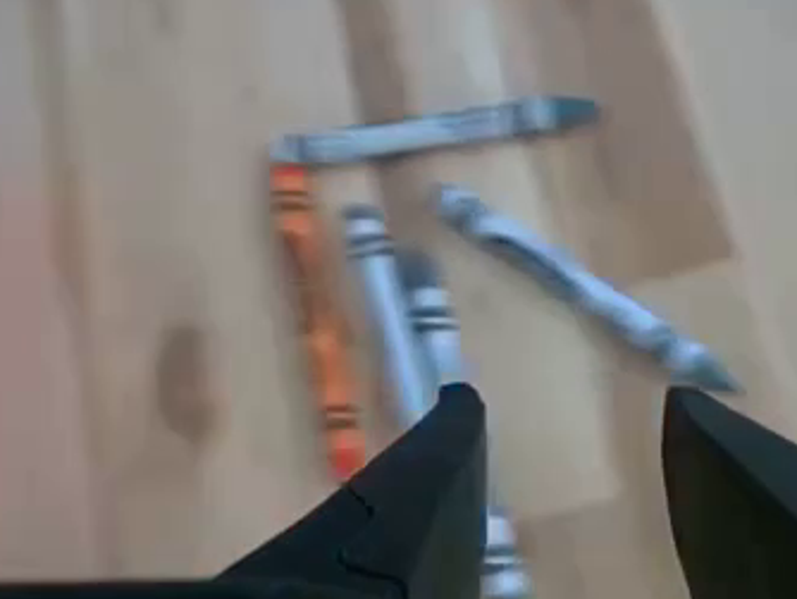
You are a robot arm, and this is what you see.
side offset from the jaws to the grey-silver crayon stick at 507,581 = 0.012 metres left
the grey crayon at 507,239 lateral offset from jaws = 0.012 metres left
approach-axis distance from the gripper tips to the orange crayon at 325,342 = 0.089 metres
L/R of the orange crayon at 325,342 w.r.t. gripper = left
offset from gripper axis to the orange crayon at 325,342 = 0.060 metres left, 0.030 metres down
